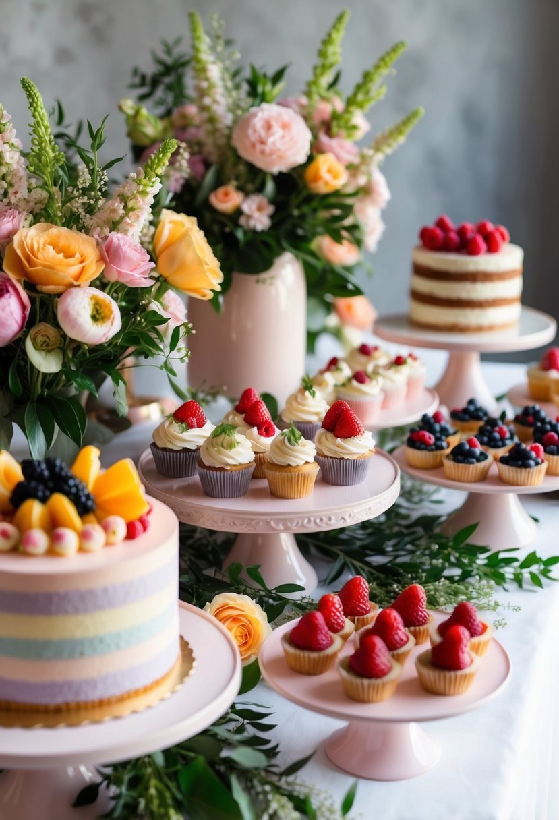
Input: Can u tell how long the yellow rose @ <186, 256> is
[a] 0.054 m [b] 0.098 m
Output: [b] 0.098 m
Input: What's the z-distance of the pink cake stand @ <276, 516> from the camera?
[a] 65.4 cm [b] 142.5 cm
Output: [b] 142.5 cm
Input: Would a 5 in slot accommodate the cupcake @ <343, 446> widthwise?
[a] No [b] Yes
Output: [b] Yes
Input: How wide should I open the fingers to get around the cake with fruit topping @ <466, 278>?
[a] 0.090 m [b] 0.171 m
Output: [b] 0.171 m
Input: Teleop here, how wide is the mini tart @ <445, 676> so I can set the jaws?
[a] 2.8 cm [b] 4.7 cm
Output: [b] 4.7 cm
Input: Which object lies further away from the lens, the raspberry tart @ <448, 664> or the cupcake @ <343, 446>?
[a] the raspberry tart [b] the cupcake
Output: [b] the cupcake
